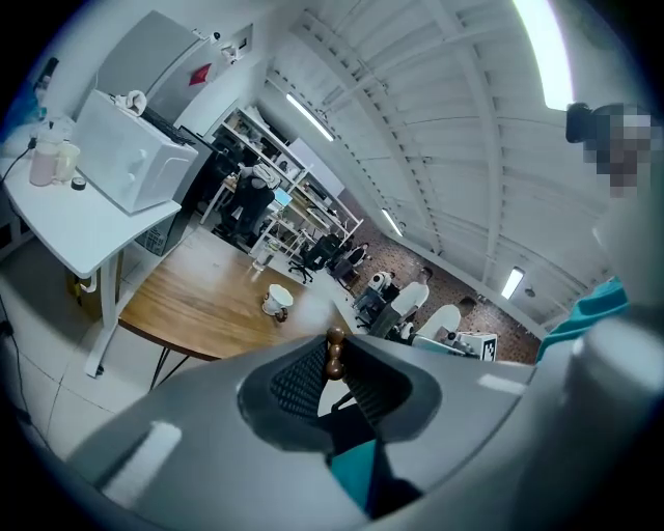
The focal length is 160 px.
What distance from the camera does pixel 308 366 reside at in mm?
85

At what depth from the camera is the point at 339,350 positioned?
0.103 metres

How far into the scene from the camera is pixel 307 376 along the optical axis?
0.083 m

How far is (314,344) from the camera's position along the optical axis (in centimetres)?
9.5

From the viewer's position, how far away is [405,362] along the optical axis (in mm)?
65

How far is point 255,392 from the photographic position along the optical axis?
0.047 m

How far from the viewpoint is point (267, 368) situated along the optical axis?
0.062m

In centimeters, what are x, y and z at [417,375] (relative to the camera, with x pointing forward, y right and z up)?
(5.4, 3.6, -4.7)

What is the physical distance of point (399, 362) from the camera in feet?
0.219

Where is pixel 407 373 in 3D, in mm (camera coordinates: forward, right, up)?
(56, 32, -47)

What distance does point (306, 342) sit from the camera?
0.096m
